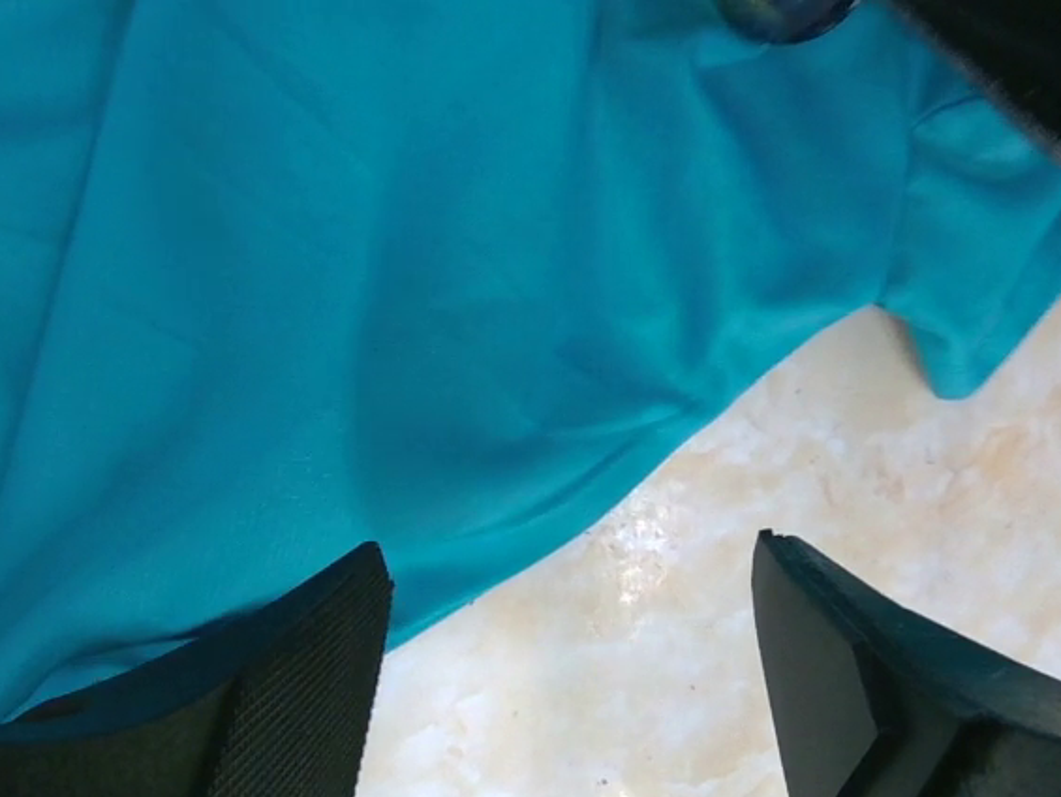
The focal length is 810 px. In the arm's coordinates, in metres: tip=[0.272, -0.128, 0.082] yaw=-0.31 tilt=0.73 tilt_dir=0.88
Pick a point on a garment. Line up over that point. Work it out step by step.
Garment: pixel (265, 281)
Where the gripper would land: (497, 475)
Offset right in the picture ≈ -0.053 m
Offset up in the picture ≈ 0.050 m
Picture right, in the arm's axes = (cos(yaw), sin(yaw)) = (cos(-0.31), sin(-0.31)) = (0.952, -0.305)
Picture up, in the arm's axes = (-sin(yaw), cos(yaw)) = (0.305, 0.952)
Move = offset right · picture right + offset up · picture up = -0.053 · (0.952, -0.305) + 0.050 · (0.305, 0.952) = (-0.035, 0.064) m
Goal = tip + move = (0.272, -0.128) + (-0.035, 0.064) = (0.237, -0.064) m
Distance to move = √((-0.035)² + 0.064²) = 0.073 m
Lined up to begin with (within 0.02 m)? 0.073 ≥ 0.02, so no
